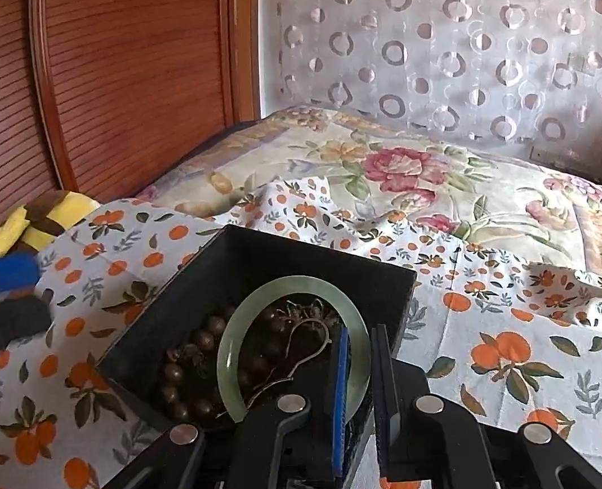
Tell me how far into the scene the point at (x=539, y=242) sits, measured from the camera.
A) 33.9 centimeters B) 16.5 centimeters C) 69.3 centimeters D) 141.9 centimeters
C)
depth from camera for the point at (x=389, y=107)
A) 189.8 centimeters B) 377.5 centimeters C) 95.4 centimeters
A)
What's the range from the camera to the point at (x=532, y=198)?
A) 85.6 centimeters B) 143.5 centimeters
A)
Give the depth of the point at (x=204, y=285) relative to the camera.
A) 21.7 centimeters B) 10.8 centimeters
A)
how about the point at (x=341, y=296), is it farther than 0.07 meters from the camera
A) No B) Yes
B)
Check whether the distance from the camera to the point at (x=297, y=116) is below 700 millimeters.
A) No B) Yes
A)
